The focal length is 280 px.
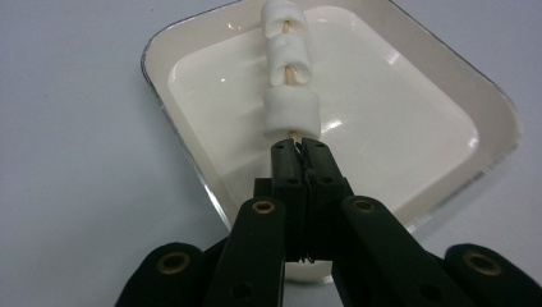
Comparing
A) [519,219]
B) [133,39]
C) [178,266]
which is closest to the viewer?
[178,266]

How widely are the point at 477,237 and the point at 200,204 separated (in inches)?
4.95

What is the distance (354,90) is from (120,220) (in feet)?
0.443

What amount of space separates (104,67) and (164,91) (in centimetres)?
4.7

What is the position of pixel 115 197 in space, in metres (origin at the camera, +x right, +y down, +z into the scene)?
(-0.069, 0.020, 0.124)

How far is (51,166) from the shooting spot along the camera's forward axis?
12.9 centimetres

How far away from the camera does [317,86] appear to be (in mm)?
157

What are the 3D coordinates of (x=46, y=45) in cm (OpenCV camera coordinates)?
(-13.4, -6.5, 16.4)

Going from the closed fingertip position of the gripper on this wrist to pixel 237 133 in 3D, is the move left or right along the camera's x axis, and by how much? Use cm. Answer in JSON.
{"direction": "left", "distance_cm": 2.7}

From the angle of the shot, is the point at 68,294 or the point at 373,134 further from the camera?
the point at 373,134

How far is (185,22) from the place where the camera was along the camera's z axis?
0.150m

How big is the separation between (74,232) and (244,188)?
7.4cm

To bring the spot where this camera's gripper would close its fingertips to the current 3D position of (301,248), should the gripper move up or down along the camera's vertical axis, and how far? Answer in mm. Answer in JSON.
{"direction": "down", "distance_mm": 20}

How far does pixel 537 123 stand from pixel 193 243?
0.195m

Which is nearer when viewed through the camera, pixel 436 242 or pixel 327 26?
pixel 436 242

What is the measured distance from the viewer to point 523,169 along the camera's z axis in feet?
0.463

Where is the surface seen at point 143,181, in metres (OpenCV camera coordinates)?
(-0.058, 0.013, 0.128)

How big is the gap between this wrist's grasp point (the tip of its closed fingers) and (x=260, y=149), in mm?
30

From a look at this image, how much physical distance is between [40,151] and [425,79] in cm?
20.8

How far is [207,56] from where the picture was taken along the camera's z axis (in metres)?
0.162

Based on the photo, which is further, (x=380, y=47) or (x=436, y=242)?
(x=380, y=47)

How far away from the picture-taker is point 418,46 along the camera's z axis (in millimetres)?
160

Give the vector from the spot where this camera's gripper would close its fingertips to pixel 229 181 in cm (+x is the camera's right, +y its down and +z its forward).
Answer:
(-2.9, 0.6, 1.5)

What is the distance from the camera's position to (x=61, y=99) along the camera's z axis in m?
0.147

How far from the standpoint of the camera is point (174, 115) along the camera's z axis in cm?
13.6

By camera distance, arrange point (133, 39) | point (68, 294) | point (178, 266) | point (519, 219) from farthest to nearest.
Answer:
point (133, 39)
point (519, 219)
point (68, 294)
point (178, 266)

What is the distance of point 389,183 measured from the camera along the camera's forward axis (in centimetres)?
13.1
